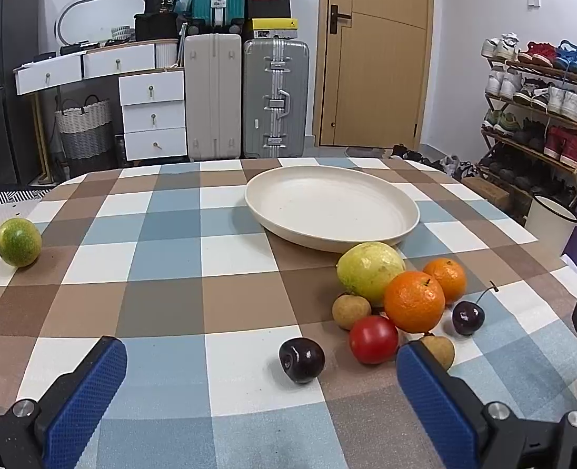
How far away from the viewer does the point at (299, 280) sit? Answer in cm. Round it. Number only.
33

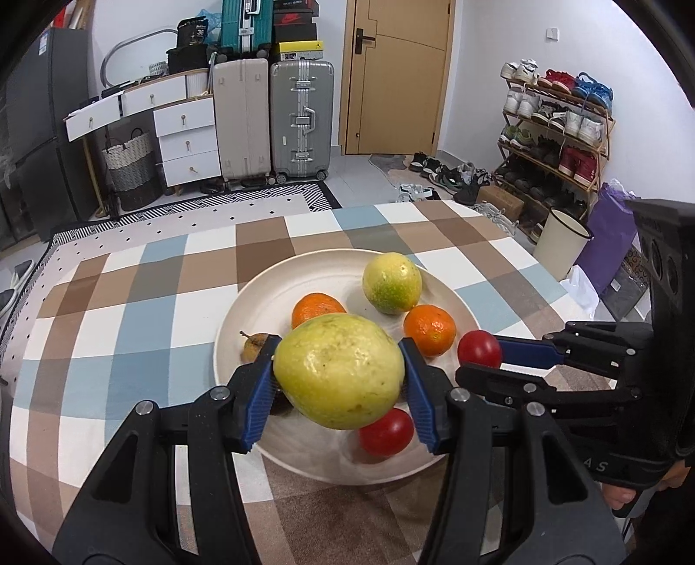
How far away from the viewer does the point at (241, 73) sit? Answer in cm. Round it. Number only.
119

